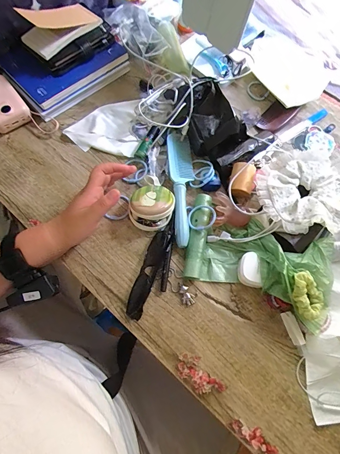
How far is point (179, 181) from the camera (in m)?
0.480
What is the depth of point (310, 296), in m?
0.392
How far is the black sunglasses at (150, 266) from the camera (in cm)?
44.2
